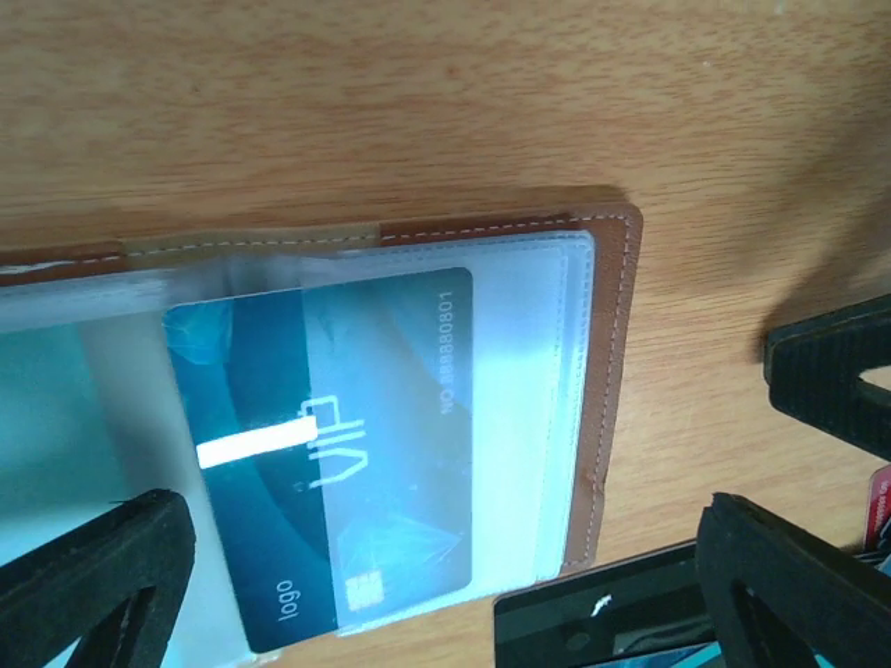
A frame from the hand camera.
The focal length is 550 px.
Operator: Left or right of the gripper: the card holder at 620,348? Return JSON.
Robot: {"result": "right"}
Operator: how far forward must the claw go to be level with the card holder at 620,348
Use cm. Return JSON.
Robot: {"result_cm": 4.8}
